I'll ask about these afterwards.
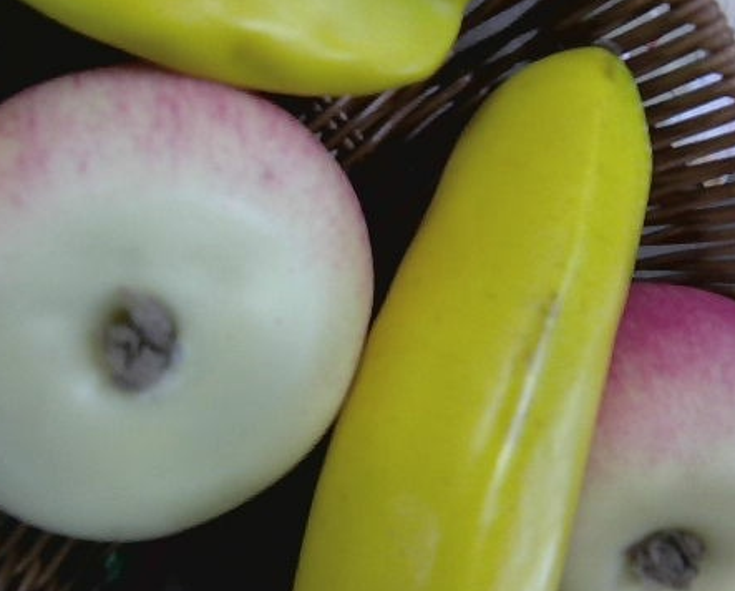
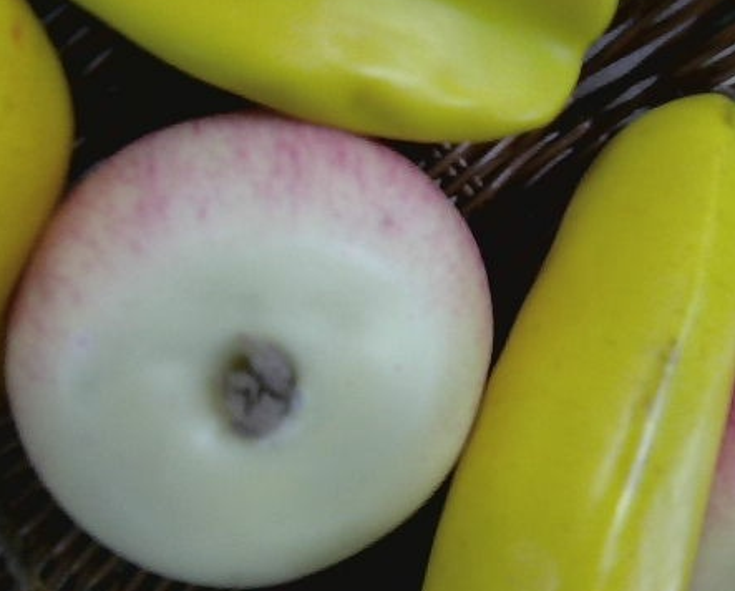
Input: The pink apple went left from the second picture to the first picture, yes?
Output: yes
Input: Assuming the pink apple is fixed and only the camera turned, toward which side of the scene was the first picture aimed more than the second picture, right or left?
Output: right
